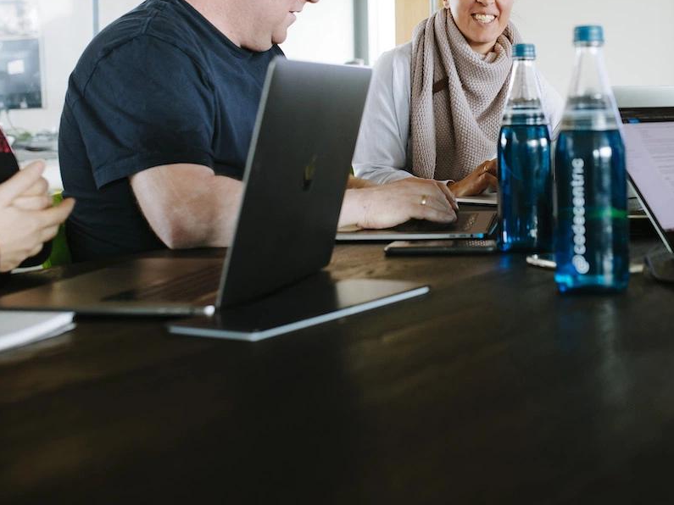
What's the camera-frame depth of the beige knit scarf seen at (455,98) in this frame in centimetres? 287
